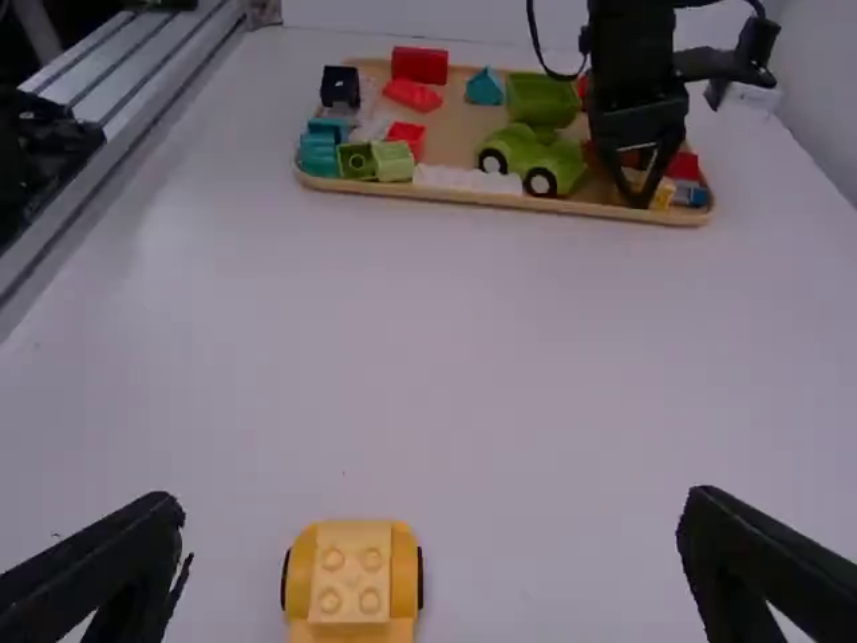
### Jaw opening for the green block at pixel (394, 160)? Tell me briefly.
My estimate is 32 mm.

